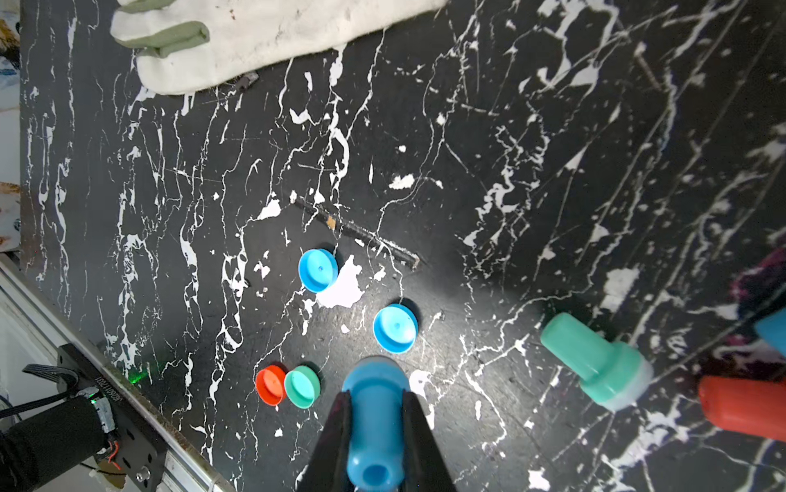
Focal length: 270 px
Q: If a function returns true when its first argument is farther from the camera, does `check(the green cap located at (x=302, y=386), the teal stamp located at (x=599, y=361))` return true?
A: Yes
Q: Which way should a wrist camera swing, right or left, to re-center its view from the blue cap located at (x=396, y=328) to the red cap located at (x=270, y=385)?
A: Left
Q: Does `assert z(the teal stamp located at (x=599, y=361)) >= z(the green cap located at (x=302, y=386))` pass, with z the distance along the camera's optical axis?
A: No
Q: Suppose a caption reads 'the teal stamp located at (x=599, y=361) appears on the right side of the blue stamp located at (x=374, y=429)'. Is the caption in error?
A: No
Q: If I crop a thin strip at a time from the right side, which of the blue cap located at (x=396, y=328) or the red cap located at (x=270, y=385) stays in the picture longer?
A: The red cap
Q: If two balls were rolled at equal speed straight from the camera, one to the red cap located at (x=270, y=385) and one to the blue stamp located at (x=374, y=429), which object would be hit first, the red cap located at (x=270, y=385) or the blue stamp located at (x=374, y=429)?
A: The blue stamp
